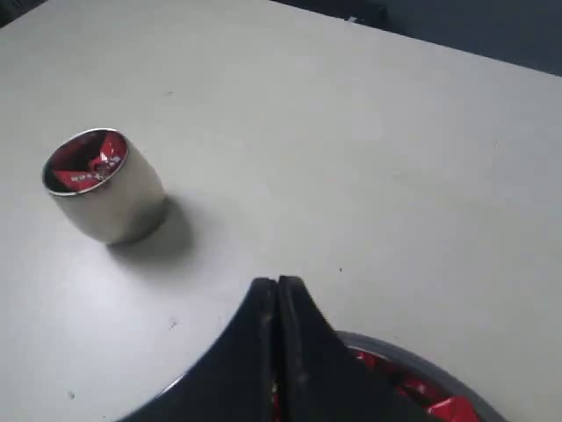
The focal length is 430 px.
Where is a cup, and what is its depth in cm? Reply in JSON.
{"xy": [98, 178], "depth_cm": 30.8}
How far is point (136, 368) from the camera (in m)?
0.29
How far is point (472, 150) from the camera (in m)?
0.35
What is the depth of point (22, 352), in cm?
31.5
